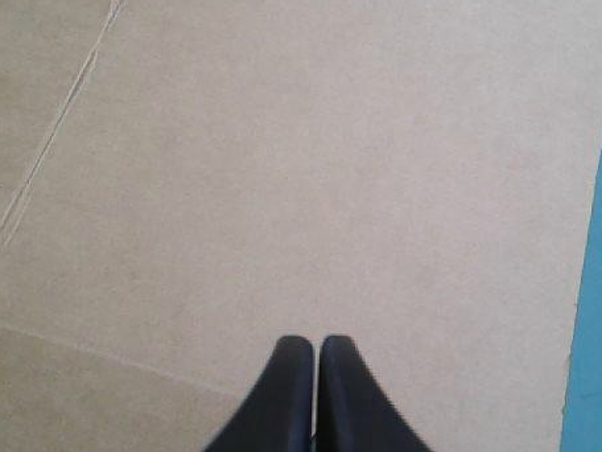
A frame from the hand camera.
Give the depth of pixel (403, 447) relative to the camera. (in cm) A rough figure will do. Answer in JSON.
=> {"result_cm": 8}
Is pixel (370, 434) out past 6 cm from the camera? Answer in JSON.
=> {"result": true}
how far away is pixel (481, 185) from the camera in this shot
(in cm) A rough figure will do. Answer in JSON.
=> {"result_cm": 34}
Please estimate how far pixel (370, 434) lies from pixel (239, 311). (in cm) A rough figure will do. Answer in JSON.
=> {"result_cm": 23}
What's the distance between pixel (93, 238) and pixel (276, 251), in cm? A rough figure will do. Answer in JSON.
=> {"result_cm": 9}
Guess how far pixel (93, 238) is from the lens. (in cm) A rough figure will do. Answer in JSON.
=> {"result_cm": 33}
Compute the depth of pixel (239, 311) in camera coordinates. (in cm) A rough figure will do. Answer in JSON.
=> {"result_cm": 31}
